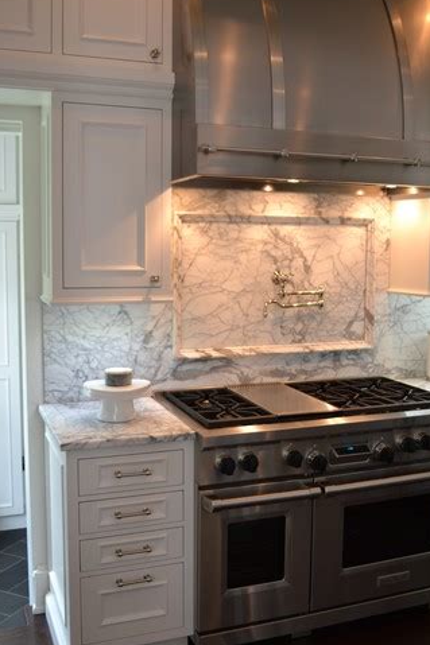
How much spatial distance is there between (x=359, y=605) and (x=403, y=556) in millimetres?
284

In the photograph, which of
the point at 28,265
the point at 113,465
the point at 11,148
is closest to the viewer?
the point at 113,465

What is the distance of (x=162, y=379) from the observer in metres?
3.34

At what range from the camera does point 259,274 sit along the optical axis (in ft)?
11.4

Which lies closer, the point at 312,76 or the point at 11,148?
the point at 312,76

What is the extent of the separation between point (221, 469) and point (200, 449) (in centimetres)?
11

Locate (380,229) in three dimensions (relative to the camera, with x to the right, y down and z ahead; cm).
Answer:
(86, -48, 367)

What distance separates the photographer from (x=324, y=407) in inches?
119

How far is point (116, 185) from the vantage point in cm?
288

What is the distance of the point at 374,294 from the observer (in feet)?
12.1

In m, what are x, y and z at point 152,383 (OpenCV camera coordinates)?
(-0.29, 0.28, 3.32)

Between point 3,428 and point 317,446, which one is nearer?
point 317,446

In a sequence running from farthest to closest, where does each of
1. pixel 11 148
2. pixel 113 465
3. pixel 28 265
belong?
1. pixel 11 148
2. pixel 28 265
3. pixel 113 465

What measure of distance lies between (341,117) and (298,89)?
23cm

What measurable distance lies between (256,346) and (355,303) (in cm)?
60

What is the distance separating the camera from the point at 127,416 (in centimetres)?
284

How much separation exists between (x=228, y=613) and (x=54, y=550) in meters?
0.80

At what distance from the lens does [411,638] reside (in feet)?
9.92

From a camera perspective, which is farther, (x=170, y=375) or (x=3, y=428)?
(x=3, y=428)

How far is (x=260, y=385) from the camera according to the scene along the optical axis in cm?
347

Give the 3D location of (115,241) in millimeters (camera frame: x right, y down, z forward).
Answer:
(-405, -329, 2907)

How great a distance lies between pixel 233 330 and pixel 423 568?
1.37m

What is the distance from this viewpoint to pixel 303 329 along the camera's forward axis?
3582 mm
